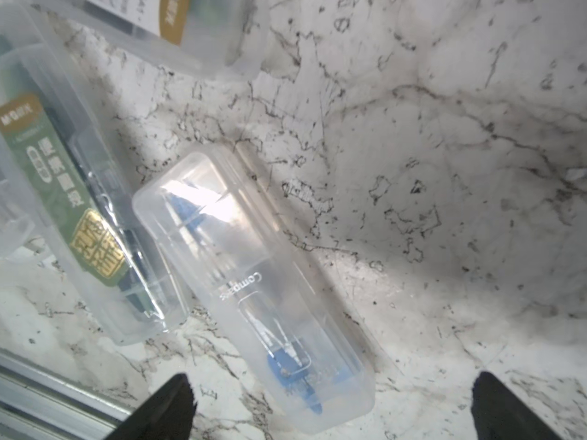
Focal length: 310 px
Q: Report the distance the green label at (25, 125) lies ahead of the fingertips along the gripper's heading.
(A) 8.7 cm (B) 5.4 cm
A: B
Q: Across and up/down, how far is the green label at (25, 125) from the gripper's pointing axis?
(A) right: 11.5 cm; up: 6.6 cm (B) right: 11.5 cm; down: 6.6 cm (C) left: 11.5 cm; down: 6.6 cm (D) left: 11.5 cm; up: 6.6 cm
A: D
